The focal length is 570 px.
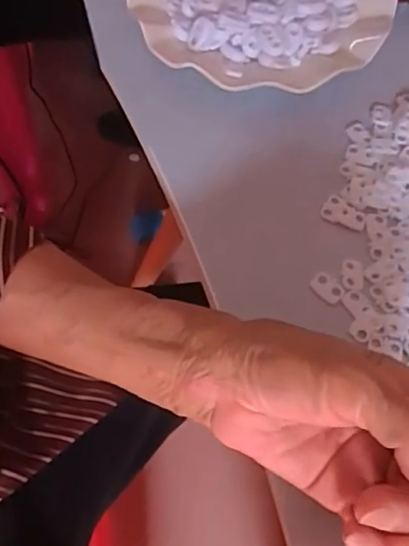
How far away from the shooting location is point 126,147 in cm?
126.3

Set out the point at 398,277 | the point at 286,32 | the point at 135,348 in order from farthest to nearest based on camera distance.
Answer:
the point at 286,32 → the point at 398,277 → the point at 135,348

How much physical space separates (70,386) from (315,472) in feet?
0.877

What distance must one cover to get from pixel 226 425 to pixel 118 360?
0.061 m

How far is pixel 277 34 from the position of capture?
1.212ft

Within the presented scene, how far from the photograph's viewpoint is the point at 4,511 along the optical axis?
15.69 inches

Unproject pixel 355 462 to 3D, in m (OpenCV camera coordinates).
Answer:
(0.064, 0.081, 0.249)

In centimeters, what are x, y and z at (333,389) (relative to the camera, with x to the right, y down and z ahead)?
(4.8, 4.4, 21.9)

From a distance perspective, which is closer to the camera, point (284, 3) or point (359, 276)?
point (359, 276)

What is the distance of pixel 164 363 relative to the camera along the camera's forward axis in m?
0.263

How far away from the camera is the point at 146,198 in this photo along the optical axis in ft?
4.256

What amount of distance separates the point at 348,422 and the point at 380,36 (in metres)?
0.278

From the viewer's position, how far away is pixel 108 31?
394 mm

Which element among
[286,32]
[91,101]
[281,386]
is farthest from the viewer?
[91,101]

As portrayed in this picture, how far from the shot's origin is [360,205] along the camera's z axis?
345mm

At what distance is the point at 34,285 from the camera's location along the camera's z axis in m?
0.292

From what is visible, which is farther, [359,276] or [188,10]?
[188,10]

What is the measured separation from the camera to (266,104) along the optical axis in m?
0.357

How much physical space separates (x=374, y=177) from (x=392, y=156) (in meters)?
0.021

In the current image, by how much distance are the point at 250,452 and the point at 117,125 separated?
107.9 cm

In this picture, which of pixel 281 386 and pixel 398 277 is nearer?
pixel 281 386

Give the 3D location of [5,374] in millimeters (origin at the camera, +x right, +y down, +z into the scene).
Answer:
(-156, 80, 445)

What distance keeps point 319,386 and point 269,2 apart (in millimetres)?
270
